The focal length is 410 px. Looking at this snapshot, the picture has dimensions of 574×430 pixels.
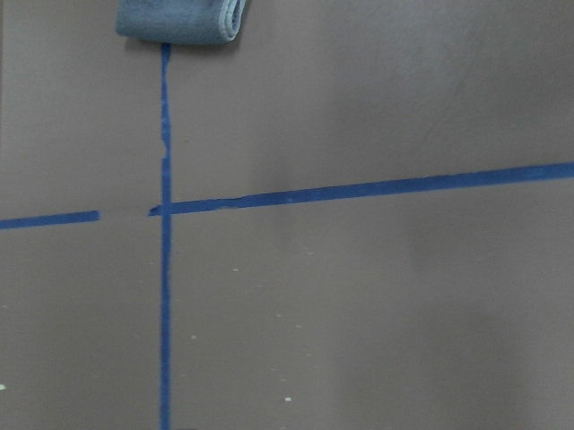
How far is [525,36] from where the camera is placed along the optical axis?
0.279 meters

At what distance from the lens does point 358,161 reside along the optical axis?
31.0 cm

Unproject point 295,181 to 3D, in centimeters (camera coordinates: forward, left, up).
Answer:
(32.5, -0.6, 2.5)

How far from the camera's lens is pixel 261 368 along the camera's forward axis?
1.056ft

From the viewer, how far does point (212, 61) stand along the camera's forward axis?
14.08 inches

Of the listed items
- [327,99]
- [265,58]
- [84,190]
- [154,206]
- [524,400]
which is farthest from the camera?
[84,190]

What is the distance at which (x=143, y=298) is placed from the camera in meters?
0.362

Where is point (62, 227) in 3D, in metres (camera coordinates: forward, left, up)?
(0.398, 0.217, -0.014)

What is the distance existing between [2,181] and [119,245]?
166mm

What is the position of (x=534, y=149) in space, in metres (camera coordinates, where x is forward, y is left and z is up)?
(0.272, -0.162, 0.043)

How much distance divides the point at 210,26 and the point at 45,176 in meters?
0.224

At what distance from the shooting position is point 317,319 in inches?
12.24

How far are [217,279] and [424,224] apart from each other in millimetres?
168

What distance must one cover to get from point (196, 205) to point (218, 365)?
13.3cm

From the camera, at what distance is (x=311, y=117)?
32.4cm

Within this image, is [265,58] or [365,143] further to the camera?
[265,58]

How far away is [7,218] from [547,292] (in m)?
0.481

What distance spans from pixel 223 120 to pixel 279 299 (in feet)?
0.510

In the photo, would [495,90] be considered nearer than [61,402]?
Yes

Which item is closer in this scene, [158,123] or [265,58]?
[265,58]

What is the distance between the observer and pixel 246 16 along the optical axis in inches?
13.81

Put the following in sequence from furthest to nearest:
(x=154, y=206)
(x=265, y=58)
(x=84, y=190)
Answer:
(x=84, y=190)
(x=154, y=206)
(x=265, y=58)

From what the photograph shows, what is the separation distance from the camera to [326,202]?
315 mm
